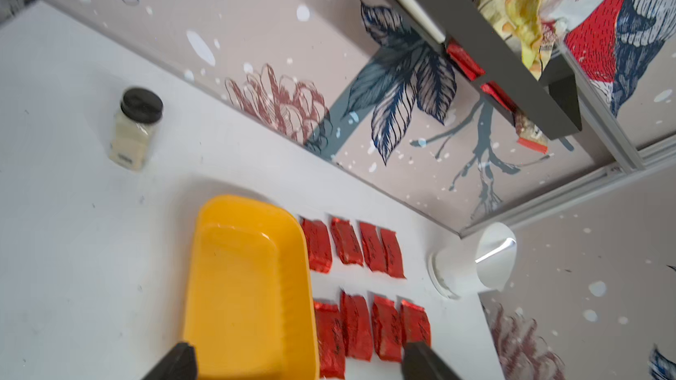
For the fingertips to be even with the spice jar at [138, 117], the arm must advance 10.1 inches.
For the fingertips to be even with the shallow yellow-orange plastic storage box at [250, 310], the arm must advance 8.4 inches.
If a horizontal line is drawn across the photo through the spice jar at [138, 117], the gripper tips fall below it.
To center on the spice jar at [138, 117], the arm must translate left.
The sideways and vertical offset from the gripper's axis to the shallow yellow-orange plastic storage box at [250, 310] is 2.8 inches left and 8.5 inches down.
